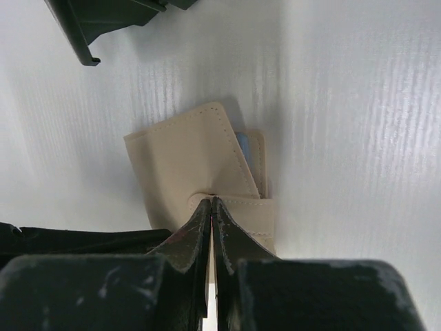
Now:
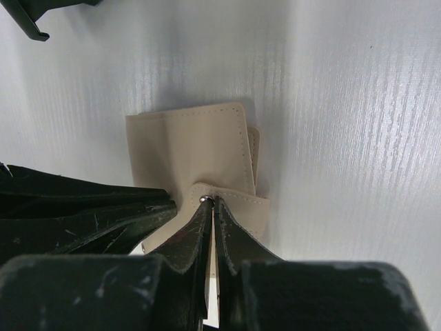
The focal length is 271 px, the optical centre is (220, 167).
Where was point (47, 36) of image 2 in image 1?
[98, 60]
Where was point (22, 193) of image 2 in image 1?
moved
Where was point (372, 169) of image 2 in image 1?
out of view
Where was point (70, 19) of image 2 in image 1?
[114, 40]
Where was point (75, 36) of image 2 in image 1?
[119, 57]
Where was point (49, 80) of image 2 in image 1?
[90, 102]
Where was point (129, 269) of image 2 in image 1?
on the gripper
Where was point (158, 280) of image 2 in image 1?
on the gripper
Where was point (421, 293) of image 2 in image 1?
out of view
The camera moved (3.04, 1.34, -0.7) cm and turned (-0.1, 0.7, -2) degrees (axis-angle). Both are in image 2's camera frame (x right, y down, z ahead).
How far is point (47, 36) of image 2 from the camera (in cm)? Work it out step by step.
Same point in image 1: (98, 60)
Lens distortion: small
Without the rotation = (98, 60) rotated by (0.1, -0.7, 2) degrees = (98, 55)
Disparity in x = 98 - 47 = 51 px
Pixels from centre = 98 - 220 = -122 px
Depth = (focal length * move right - pixels from centre * move ahead) / disparity = (271 * 3.04 - (-122) * (-0.7)) / 51 = (823.84 - 85.4) / 51 = 738.44 / 51 = 14.5 cm
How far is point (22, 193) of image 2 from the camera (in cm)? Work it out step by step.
Same point in image 1: it moved, so can't triangulate
Depth ~ 9.8 cm
